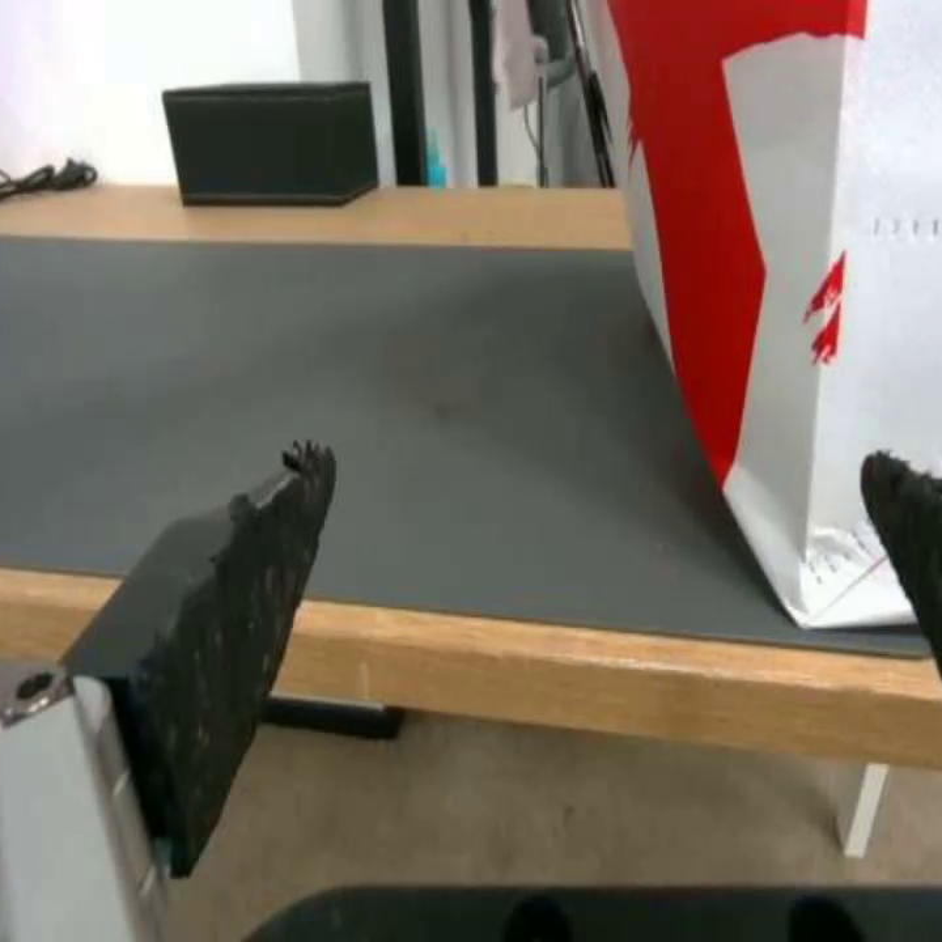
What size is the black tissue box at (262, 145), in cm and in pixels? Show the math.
Actual span ≈ 22.9 cm
Endpoints: (173, 148), (374, 142)
Span in pixels = √((374 - 173)² + (148 - 142)²) = 201 px
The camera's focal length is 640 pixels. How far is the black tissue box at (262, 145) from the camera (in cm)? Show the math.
Distance from the camera = focal length × actual span / span in pixels = 640 × 22.9 / 201 = 72.9 cm
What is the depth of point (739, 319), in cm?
21.2
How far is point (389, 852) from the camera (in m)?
1.00
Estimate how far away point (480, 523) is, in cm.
27.3
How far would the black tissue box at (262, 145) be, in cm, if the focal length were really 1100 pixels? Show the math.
Distance from the camera = focal length × actual span / span in pixels = 1100 × 22.9 / 201 = 125.3 cm
